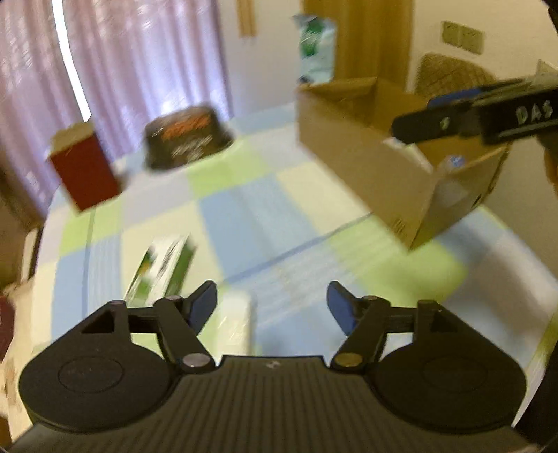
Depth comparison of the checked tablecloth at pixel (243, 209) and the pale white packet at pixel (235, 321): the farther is the checked tablecloth.
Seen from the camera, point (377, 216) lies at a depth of 36.7 cm.
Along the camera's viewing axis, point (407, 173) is 27.4 cm out.
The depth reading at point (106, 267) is 33.4 cm.
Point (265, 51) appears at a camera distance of 80.0 cm.
